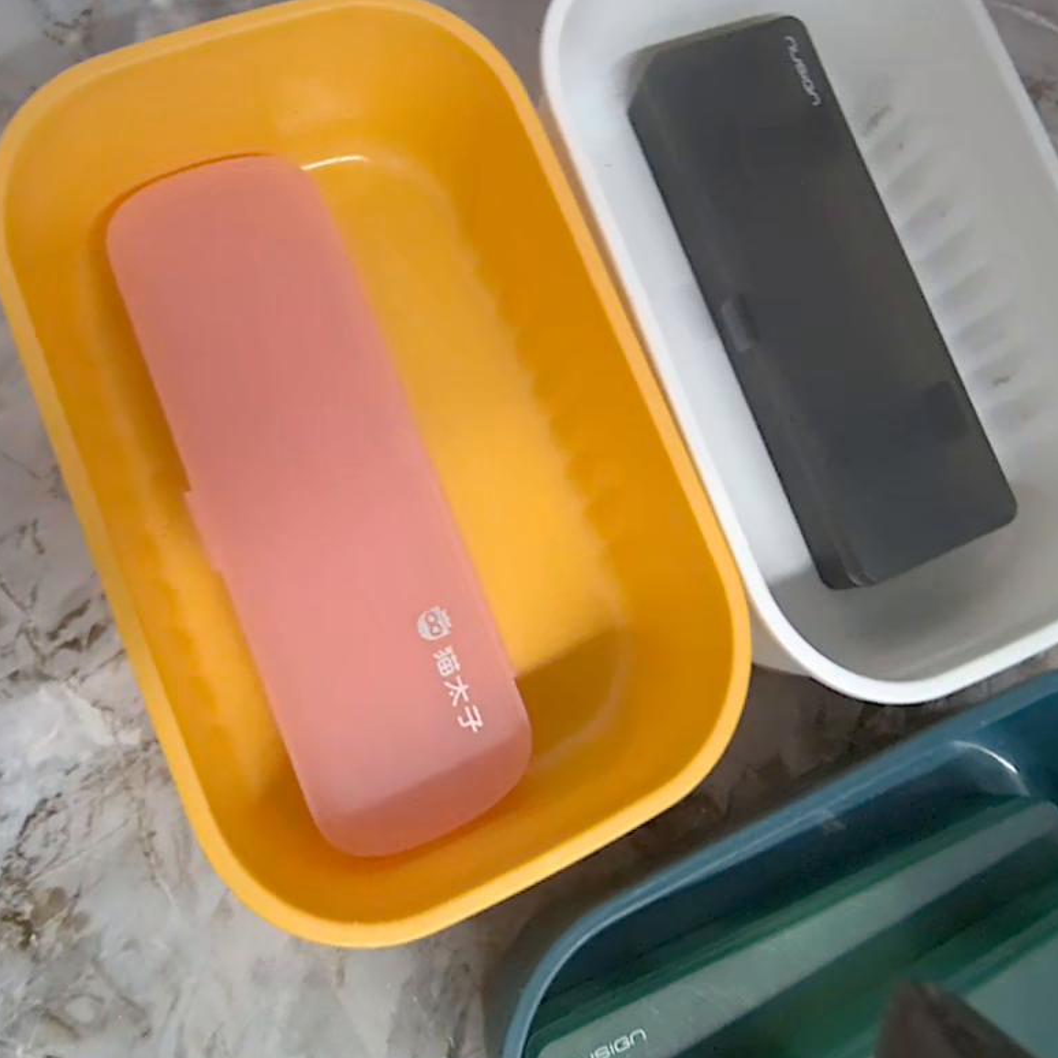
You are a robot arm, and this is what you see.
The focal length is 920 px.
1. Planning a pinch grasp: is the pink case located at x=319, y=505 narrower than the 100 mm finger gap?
Yes
